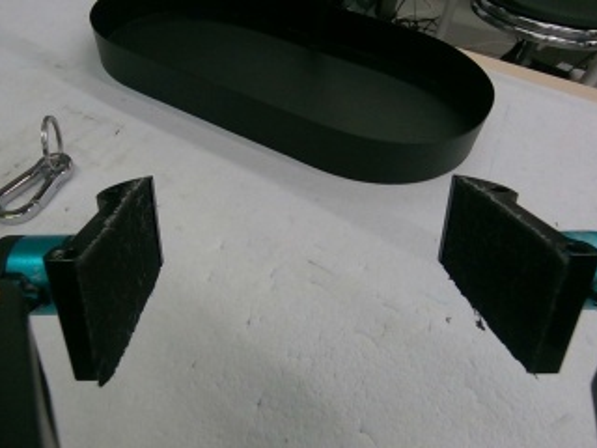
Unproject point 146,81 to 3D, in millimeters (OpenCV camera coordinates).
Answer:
(-100, -94, 258)

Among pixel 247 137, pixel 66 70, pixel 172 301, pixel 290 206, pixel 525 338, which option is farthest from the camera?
pixel 66 70

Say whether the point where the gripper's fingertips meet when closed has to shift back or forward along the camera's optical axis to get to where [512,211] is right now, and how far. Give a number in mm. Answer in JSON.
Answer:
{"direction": "back", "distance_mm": 21}

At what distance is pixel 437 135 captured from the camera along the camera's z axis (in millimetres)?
277

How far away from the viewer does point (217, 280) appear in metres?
0.179

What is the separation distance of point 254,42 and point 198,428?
30.1 centimetres

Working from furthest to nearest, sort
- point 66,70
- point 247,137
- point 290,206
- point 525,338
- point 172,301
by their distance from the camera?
point 66,70 > point 247,137 > point 290,206 > point 172,301 > point 525,338

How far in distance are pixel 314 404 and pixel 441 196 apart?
142 millimetres

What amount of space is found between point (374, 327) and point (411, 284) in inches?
1.27

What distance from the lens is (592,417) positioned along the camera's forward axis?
159 millimetres

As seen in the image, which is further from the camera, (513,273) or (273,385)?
(273,385)

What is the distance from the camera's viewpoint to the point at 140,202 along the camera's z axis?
0.324 ft

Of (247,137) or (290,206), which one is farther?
(247,137)

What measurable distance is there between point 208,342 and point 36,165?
0.136 meters

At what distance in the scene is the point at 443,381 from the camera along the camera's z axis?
159mm

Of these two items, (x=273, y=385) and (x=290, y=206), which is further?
(x=290, y=206)

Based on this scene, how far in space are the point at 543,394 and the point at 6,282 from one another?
0.592 ft

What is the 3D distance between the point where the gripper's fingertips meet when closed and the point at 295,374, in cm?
6.5

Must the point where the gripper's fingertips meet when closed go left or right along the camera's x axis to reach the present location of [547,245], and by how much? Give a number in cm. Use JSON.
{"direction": "right", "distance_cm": 4.8}

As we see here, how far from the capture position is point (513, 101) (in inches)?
12.97

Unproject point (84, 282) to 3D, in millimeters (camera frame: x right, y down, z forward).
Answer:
(-39, 11, 71)

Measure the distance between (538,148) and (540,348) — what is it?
0.246 meters

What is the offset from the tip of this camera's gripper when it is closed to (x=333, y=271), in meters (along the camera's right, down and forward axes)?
(0.016, 0.014, 0.079)

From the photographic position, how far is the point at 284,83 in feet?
0.983

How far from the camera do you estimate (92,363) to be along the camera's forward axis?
7.3cm

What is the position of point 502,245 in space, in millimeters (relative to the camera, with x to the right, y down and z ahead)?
(45, 5, 94)

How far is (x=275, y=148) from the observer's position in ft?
0.806
